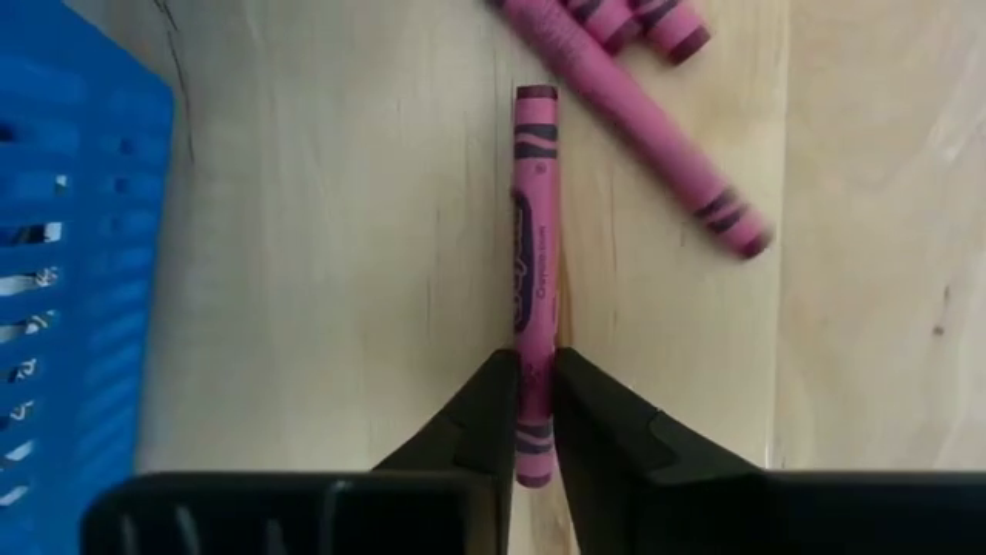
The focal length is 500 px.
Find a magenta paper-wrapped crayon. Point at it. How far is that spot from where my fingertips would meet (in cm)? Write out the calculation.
Where the fingertips would meet: at (536, 366), depth ≈ 10.9 cm
Magenta paper-wrapped crayon: at (535, 107), depth ≈ 9.0 cm
Forward = object depth − fingertip depth = 9.0 − 10.9 = -1.9 cm
Right of the fingertips ≈ -0.2 cm
Down from the fingertips ≈ -5.0 cm
Distance = √(forward² + right² + down²) = √((-1.9)² + (-0.2)² + (-5.0)²) = 5.4 cm
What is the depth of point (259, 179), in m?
0.101
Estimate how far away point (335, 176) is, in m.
0.100
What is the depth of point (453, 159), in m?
0.099
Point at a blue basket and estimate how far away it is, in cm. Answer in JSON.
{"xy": [87, 108], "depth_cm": 7.4}
